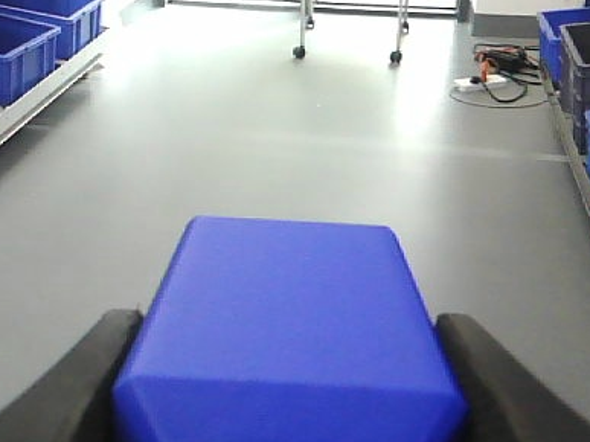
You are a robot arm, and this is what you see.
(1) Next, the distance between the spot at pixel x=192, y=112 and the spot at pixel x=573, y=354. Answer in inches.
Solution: 67.5 inches
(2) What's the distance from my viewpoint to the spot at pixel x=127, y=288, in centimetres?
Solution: 187.2 centimetres
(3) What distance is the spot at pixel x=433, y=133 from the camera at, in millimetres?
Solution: 2689 millimetres
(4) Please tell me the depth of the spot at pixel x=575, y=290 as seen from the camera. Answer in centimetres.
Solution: 185.8 centimetres
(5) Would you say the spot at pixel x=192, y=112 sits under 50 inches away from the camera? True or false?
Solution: False
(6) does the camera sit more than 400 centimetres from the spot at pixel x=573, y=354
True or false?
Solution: False
